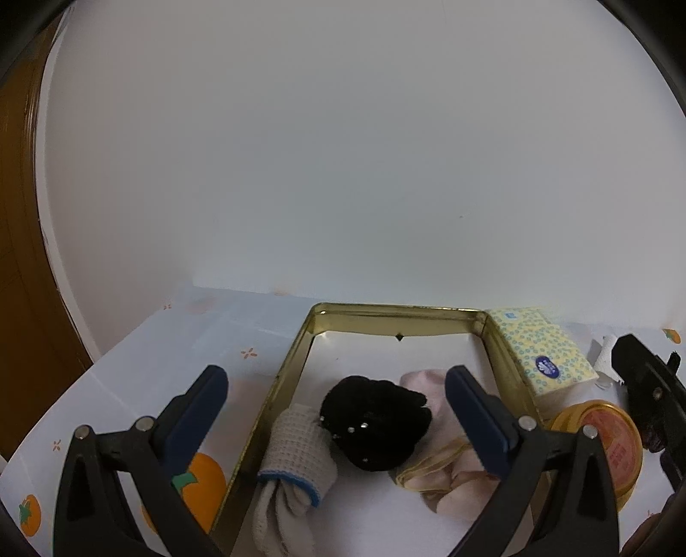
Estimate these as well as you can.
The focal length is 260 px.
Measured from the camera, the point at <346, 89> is 238 mm away.
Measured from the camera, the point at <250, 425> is 194 mm away.
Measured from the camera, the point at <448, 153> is 249 mm away.
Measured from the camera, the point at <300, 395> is 219 mm away.
